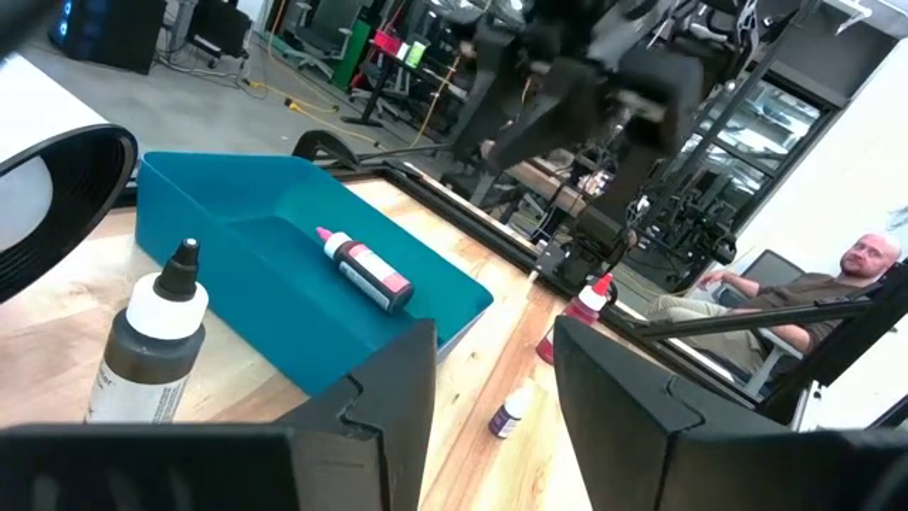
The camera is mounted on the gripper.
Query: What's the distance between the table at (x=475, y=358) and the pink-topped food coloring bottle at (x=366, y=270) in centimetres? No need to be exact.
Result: 14 centimetres
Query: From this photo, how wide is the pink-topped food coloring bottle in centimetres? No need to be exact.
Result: 4 centimetres
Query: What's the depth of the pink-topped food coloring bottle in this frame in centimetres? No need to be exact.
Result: 43 centimetres
